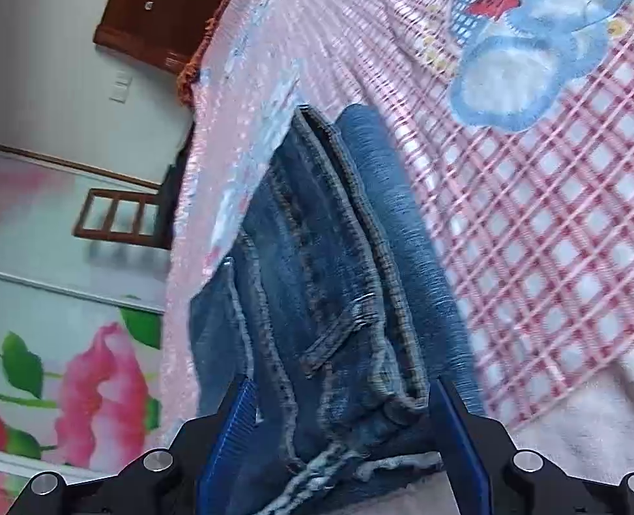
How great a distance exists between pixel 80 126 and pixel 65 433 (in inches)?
64.72

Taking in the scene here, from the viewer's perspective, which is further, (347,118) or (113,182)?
(113,182)

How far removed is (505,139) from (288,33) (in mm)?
517

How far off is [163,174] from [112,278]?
0.812 m

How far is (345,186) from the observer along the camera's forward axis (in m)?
0.189

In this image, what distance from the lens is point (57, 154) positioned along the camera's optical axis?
6.593 ft

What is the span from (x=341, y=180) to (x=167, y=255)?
1942 mm

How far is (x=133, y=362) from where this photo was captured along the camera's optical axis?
1.542 metres

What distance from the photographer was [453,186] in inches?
6.74

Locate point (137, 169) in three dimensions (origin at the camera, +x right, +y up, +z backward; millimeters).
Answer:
(-1089, 543, -2228)

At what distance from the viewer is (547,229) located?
0.124m

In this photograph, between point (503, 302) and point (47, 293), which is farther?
point (47, 293)

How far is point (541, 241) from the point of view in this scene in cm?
12.5

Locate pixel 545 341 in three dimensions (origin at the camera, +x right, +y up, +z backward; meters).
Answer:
(0.075, -0.027, -0.115)

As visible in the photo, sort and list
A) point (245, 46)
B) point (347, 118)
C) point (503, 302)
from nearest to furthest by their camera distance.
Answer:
point (503, 302) < point (347, 118) < point (245, 46)

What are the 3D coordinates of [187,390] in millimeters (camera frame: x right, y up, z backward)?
(-184, -183, -522)

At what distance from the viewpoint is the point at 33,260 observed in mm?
1564

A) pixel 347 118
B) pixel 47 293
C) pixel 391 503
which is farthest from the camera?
pixel 47 293

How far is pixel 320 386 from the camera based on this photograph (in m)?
0.177

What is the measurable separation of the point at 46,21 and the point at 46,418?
1.884m

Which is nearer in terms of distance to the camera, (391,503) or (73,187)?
(391,503)

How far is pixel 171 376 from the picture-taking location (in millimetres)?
636

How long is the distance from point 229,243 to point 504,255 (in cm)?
39.5
